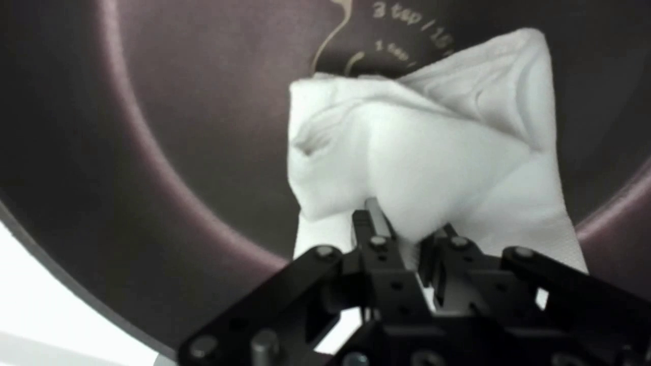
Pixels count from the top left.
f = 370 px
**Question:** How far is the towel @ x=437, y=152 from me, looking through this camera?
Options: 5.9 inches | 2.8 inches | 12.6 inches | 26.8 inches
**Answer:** 5.9 inches

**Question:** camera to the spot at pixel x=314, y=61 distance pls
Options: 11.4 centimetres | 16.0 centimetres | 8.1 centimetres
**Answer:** 16.0 centimetres

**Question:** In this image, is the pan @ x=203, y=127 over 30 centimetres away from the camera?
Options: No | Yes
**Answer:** No

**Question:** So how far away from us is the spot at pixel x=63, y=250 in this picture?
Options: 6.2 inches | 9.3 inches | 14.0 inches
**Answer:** 6.2 inches

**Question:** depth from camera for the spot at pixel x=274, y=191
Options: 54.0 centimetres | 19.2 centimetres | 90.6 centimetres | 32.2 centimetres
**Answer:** 19.2 centimetres

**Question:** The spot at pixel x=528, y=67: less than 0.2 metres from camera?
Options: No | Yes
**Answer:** Yes

